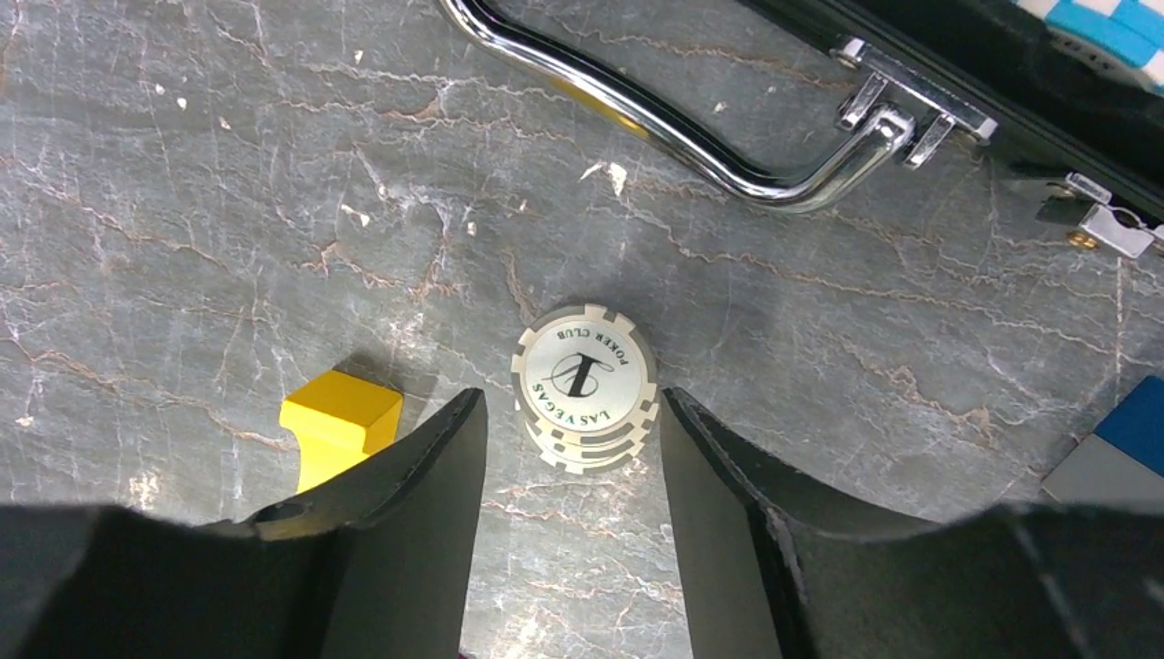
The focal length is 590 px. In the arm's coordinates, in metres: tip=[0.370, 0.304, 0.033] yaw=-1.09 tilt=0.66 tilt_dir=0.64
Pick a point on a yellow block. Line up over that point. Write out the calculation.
Yellow block: at (341, 412)
Going straight down, the gripper lands at: (580, 383)
Error right in the picture ≈ -0.065 m
Error up in the picture ≈ -0.007 m
Picture right, in the arm's axes = (cos(yaw), sin(yaw)) = (cos(-1.09), sin(-1.09)) = (0.462, -0.887)
Picture up, in the arm's axes = (-sin(yaw), cos(yaw)) = (0.887, 0.462)
Move = error right × picture right + error up × picture up = -0.065 × (0.462, -0.887) + (-0.007) × (0.887, 0.462) = (-0.036, 0.054) m
New position = tip + move = (0.370, 0.304) + (-0.036, 0.054) = (0.334, 0.358) m
Length of the move = √((-0.036)² + 0.054²) = 0.065 m
Lined up before the move (within 0.02 m)? 0.065 ≥ 0.02, so no
